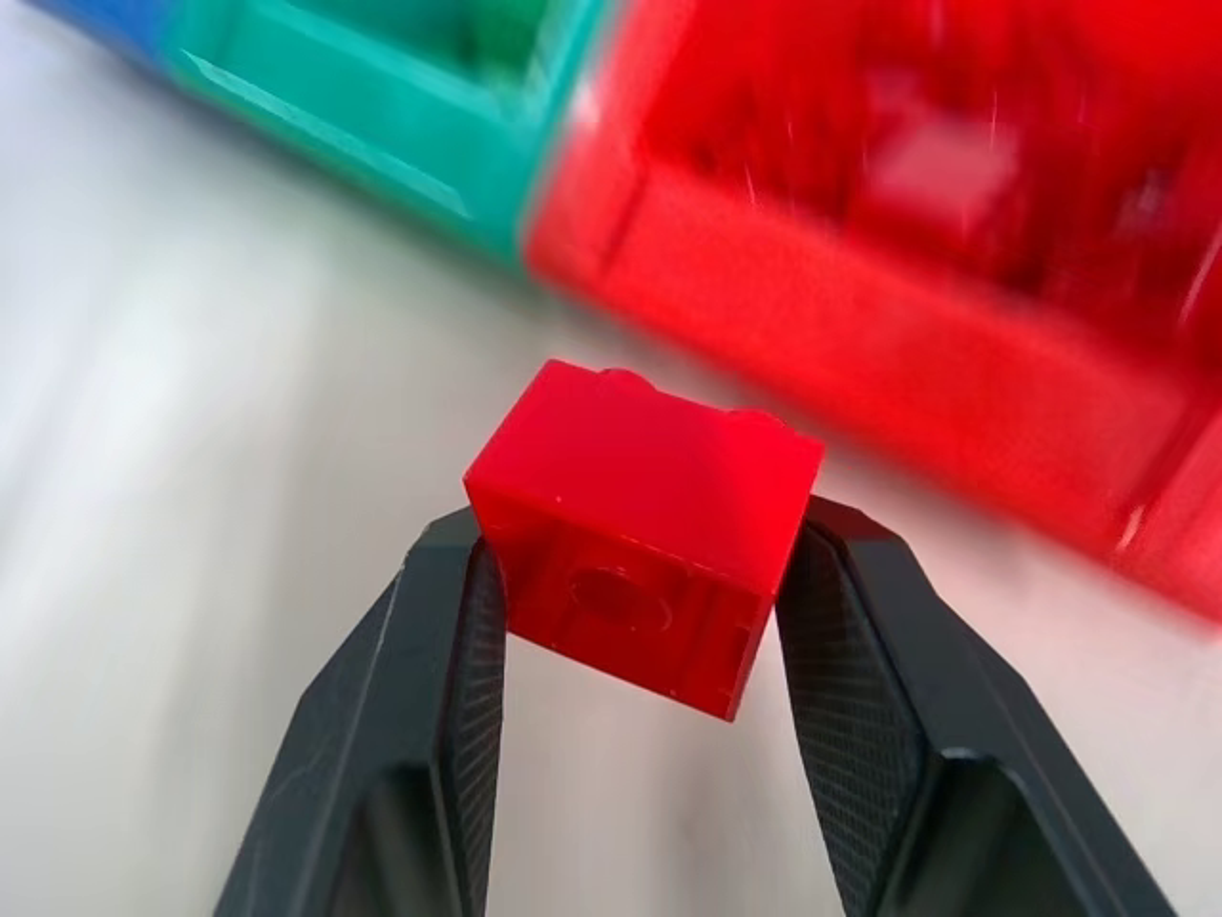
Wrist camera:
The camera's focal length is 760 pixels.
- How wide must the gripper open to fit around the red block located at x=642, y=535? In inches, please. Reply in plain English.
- For the red block located at x=642, y=535, the width is 1.3 inches.
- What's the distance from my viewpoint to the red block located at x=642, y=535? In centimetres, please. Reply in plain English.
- The range from the camera to the red block located at x=642, y=535 is 7.6 centimetres.
